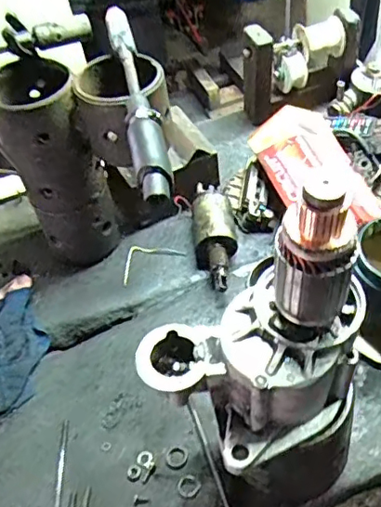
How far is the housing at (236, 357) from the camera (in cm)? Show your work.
Edge pixels: (171, 397), (359, 282)
Real size ~ 16.9 cm
Size in the image = sqrt((359 - 171)**2 + (397 - 282)**2) = 220 px
Focal length ~ 570 px
Depth = focal length * real size / size in the image = 570 * 16.9 / 220 = 43.8 cm
